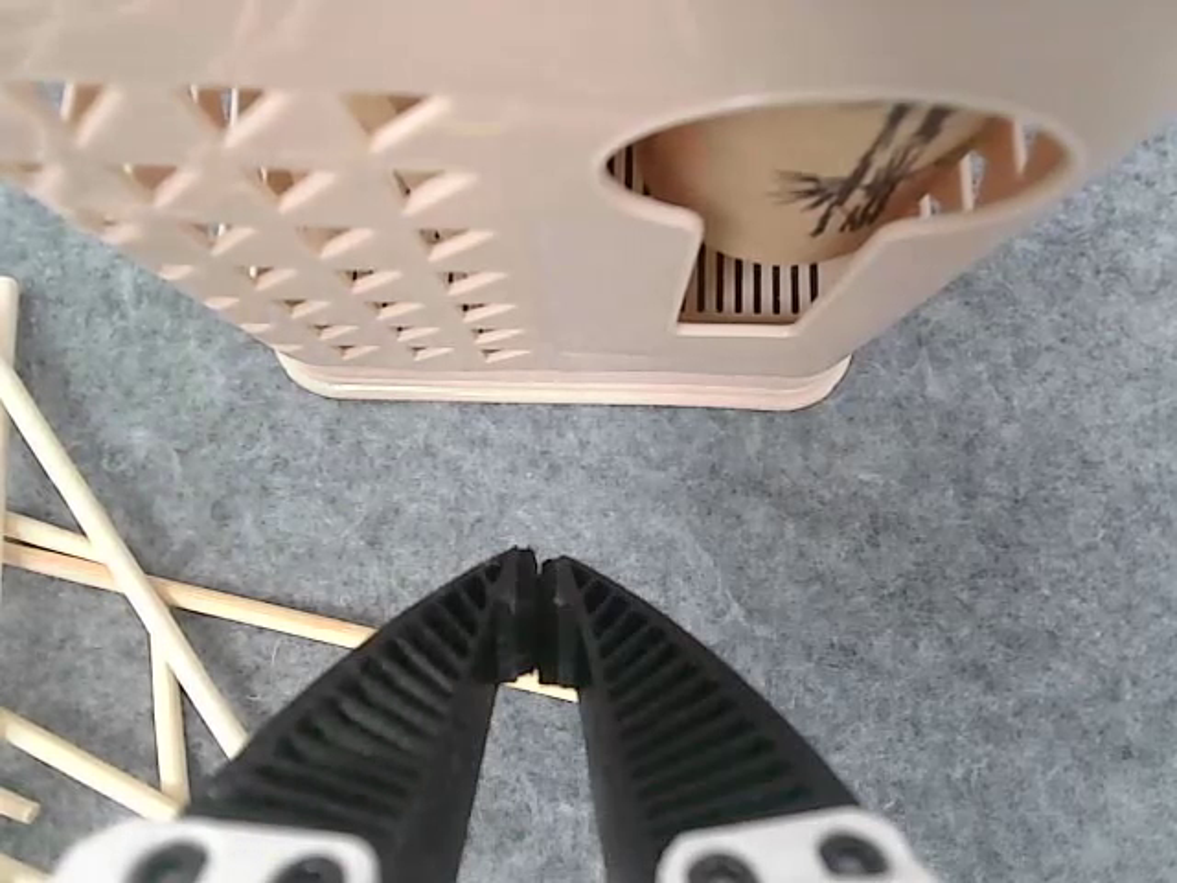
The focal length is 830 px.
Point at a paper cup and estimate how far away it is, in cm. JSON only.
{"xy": [791, 184], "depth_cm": 10.4}
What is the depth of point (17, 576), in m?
0.200
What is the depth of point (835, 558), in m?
0.200
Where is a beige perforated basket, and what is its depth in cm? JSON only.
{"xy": [394, 188], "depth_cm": 9.9}
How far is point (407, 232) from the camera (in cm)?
11.1
